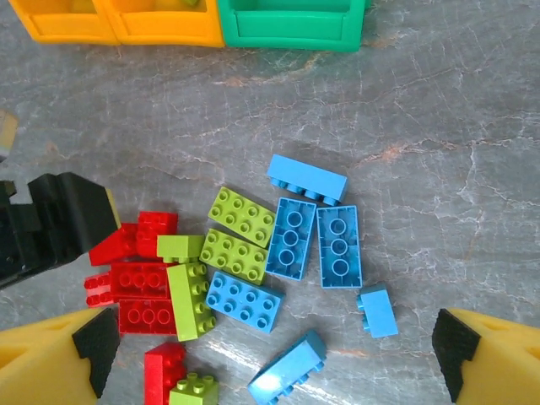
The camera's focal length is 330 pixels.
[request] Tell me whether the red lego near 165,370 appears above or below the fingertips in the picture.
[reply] In the picture, the red lego near 165,370 is below the fingertips.
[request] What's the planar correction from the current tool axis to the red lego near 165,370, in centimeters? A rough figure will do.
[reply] 9 centimeters left and 19 centimeters down should do it.
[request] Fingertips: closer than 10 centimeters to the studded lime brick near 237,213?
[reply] No.
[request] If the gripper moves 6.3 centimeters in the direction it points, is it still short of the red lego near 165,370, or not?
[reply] Yes.
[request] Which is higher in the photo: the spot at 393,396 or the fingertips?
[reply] In the photo, the fingertips appear higher than the spot at 393,396.
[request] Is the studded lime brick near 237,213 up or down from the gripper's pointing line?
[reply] To aim directly at the studded lime brick near 237,213, the end effector must shift, in its own frame, down.
